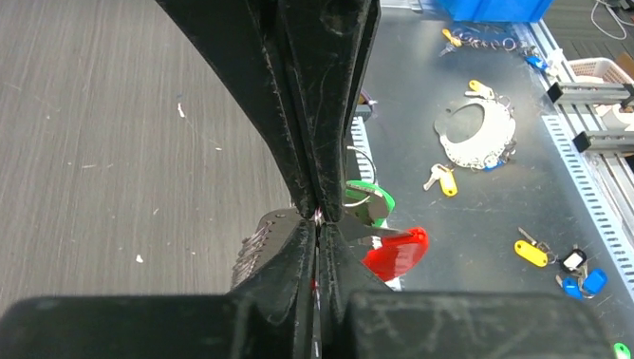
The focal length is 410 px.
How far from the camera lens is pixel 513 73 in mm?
777

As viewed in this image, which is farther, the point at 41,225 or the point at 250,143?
the point at 250,143

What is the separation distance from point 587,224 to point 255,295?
2.264 feet

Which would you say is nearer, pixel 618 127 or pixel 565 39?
pixel 618 127

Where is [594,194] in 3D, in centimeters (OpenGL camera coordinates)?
(45.0, -2.4, -65.4)

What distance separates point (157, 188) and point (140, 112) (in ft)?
0.438

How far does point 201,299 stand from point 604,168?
82.3 centimetres

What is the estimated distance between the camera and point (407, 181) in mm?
610

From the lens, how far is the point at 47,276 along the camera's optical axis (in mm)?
468

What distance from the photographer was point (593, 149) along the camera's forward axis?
0.695 metres

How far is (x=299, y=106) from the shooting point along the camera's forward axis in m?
0.107

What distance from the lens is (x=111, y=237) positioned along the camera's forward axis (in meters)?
0.503

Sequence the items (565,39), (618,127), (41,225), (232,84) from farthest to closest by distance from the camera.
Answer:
(565,39), (618,127), (41,225), (232,84)

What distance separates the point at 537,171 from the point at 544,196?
0.046m

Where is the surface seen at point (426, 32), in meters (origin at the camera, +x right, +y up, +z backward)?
(0.215, 0.288, -0.801)

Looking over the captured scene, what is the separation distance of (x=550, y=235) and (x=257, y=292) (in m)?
0.632

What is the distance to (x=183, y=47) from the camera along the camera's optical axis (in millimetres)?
687

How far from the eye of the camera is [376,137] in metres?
0.646

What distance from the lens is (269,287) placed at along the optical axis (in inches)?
3.39

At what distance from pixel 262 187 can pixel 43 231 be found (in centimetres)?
27.1

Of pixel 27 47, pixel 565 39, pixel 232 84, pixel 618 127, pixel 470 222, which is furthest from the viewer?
pixel 565 39

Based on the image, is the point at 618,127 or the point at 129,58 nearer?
the point at 129,58

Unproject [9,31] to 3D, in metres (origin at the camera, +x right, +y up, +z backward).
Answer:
(-0.486, 0.233, -0.648)
